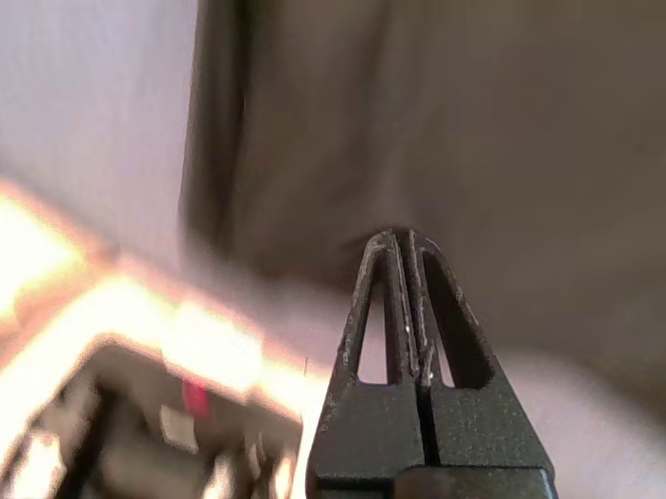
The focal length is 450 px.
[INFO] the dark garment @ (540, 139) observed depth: 14 cm.
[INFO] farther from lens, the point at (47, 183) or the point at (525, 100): The point at (47, 183).
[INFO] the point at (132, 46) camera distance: 18 cm.
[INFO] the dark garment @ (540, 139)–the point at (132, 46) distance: 16 cm.
